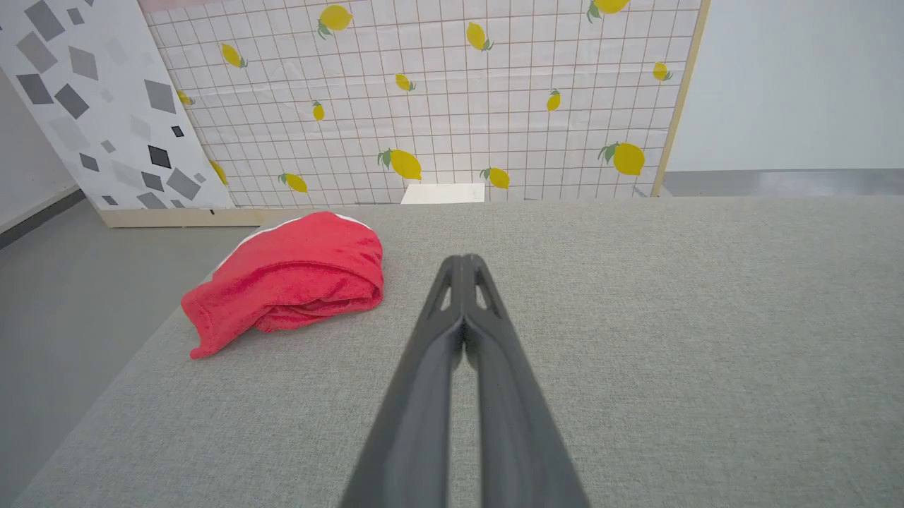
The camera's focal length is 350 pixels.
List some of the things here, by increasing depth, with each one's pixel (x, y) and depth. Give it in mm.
- red cloth: [313, 268], 277 mm
- gray diamond patterned board: [93, 76], 864 mm
- lemon print backdrop board: [298, 103], 871 mm

